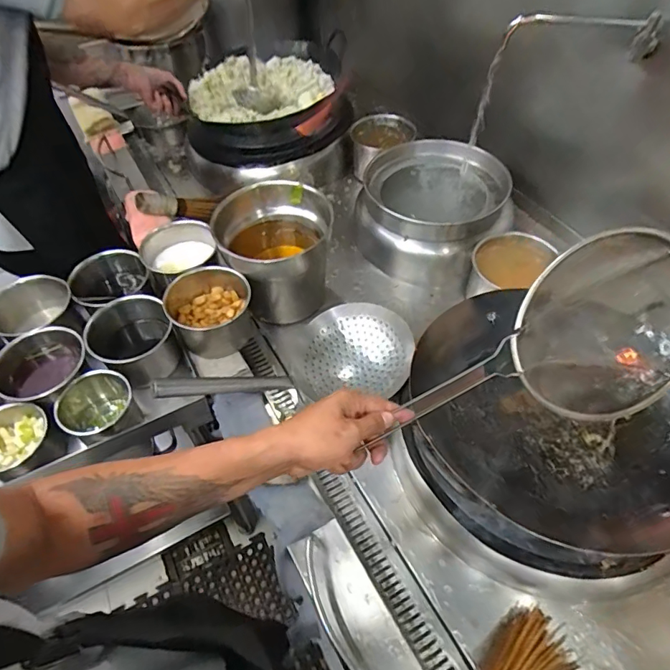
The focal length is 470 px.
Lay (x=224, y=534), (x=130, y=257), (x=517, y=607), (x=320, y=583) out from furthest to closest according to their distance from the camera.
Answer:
(x=224, y=534)
(x=130, y=257)
(x=517, y=607)
(x=320, y=583)

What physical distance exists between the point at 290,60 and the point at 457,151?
0.549 m

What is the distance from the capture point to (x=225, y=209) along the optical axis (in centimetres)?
96.9

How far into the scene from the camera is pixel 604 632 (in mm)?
659

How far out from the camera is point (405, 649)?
1.878 ft

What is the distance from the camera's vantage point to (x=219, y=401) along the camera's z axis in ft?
2.702

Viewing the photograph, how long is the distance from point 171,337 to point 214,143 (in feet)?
2.077

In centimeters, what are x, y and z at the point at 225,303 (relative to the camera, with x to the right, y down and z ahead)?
(-21.9, -6.1, 92.5)

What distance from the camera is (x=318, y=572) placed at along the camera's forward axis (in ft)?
2.065

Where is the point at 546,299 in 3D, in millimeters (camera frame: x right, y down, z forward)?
(257, -42, 583)

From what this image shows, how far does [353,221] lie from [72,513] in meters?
0.918

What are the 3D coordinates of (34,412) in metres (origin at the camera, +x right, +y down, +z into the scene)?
(-0.523, 0.134, 0.784)

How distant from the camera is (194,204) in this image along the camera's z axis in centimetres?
115.4

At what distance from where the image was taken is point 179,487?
0.413m

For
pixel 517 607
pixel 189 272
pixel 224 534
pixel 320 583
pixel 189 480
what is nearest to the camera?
pixel 189 480

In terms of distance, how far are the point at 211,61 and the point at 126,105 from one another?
30.2 cm

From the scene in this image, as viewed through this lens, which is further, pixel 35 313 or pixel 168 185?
pixel 168 185

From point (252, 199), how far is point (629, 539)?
84.5 centimetres

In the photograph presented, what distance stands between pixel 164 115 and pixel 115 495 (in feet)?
3.872

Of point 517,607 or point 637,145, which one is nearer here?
point 517,607

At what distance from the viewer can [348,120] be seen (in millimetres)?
1230

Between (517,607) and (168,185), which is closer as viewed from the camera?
(517,607)

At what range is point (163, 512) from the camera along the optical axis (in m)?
0.413
